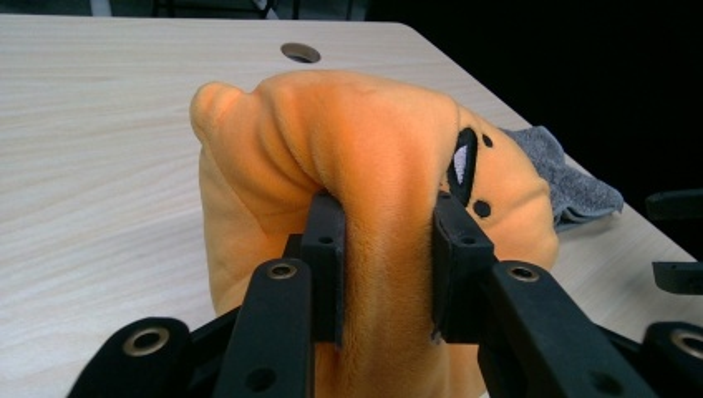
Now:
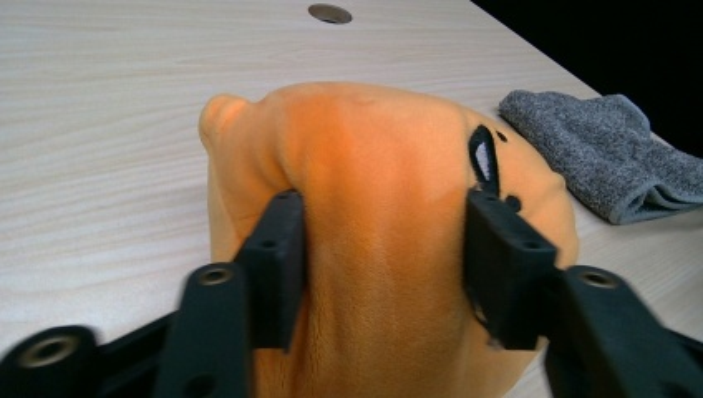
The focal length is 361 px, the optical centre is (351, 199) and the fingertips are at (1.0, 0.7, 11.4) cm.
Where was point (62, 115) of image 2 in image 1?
[84, 170]
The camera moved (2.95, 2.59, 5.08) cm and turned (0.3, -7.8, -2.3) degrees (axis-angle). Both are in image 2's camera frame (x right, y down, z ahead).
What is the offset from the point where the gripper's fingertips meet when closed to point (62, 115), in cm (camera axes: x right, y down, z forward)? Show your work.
Match in image 1: (84, 170)
Lens distortion: small
With the camera's turn undone = (84, 170) rotated by (-0.3, 7.8, 2.3) degrees = (155, 165)
Shift in x = 155 - 62 = 93 px
Pixels from centre = 155 - 351 = -196 px
Depth = (focal length · move right - pixels from centre · move ahead) / shift = (361 · 2.95 - (-196) · 5.08) / 93 = (1064.95 - (-995.68)) / 93 = 2060.63 / 93 = 22.2 cm
Right of the camera ≈ -18.0 cm
Down from the camera ≈ -5.2 cm
From the fingertips = (right, down, depth) - fingertips = (-18.0, -5.2, 22.2) - (1.0, 0.7, 11.4) = (-19.0, -5.9, 10.8) cm
If I closed now, would that point be between the fingertips? no
